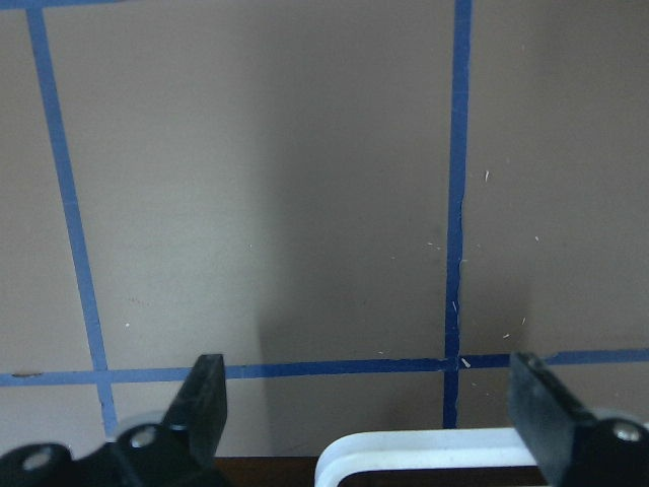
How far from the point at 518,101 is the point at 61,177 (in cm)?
28.1

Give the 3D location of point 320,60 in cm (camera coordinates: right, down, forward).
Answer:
(-0.7, -10.5, 27.3)

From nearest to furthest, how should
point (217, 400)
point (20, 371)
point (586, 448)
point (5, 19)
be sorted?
1. point (586, 448)
2. point (217, 400)
3. point (5, 19)
4. point (20, 371)

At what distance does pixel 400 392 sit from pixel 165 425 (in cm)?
24.5

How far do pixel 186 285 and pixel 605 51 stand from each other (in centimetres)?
28.9

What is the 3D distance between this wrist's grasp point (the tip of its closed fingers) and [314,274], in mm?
150

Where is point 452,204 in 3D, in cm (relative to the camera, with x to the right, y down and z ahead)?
(7.4, -2.3, 29.3)

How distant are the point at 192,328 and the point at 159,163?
0.110 meters

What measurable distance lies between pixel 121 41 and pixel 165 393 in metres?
0.229

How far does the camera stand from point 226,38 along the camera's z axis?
27.1 cm

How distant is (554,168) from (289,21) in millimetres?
179

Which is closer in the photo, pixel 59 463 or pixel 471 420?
pixel 59 463

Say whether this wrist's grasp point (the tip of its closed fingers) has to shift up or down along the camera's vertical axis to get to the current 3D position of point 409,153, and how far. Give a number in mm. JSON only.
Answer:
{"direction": "up", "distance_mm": 92}

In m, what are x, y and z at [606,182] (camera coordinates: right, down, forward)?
(0.167, -0.037, 0.288)

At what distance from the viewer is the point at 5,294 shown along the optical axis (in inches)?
12.37

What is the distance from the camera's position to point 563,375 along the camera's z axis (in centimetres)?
32.2

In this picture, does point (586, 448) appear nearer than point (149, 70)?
Yes

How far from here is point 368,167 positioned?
0.946ft

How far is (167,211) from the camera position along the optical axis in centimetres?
29.8

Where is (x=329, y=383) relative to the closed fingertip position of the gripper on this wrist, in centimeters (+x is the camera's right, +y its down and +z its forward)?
(-1.4, 5.8, 16.7)

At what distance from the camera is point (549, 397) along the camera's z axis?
114 millimetres

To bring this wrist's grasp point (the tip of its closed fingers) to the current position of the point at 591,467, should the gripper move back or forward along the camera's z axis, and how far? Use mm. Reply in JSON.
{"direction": "back", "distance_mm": 78}

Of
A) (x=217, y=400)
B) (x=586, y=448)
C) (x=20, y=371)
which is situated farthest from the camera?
(x=20, y=371)

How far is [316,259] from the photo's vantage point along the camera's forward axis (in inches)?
11.97

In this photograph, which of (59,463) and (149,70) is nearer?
(59,463)

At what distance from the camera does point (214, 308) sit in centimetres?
31.4

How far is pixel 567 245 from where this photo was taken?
0.298 meters
